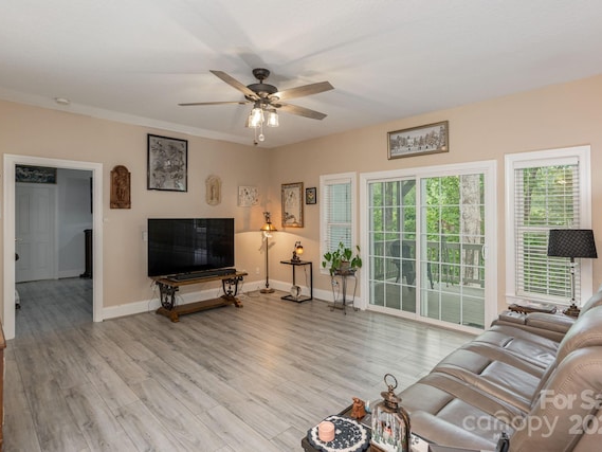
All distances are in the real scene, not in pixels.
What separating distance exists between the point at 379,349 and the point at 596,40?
3.30 m

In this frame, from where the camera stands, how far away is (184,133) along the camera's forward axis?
538 centimetres

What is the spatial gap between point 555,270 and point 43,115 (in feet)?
20.2

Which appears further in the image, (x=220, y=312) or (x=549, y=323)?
(x=220, y=312)

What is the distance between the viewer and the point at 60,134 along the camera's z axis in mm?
4337

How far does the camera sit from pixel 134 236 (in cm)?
496

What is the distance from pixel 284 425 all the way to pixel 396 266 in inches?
120

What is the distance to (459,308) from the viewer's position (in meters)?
4.20

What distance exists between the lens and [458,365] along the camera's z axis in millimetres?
2007

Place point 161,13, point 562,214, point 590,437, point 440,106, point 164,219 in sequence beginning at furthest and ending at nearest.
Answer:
point 164,219, point 440,106, point 562,214, point 161,13, point 590,437

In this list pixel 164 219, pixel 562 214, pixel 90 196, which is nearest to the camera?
pixel 562 214

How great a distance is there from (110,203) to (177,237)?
0.98m

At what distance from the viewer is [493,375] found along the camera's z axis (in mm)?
1902

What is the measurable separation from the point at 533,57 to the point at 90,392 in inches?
183

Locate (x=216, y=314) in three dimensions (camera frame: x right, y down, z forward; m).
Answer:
(-1.23, 1.30, 4.96)

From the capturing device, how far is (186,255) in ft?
16.8

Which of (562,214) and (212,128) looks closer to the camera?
(562,214)

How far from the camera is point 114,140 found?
4750 millimetres

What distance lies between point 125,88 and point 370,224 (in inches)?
142

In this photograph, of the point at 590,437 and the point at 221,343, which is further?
the point at 221,343

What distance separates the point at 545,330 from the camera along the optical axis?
2.51m

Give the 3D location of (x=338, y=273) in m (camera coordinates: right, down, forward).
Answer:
(0.57, 0.73, 5.13)

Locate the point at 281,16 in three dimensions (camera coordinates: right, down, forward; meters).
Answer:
(-0.13, -1.44, 2.31)
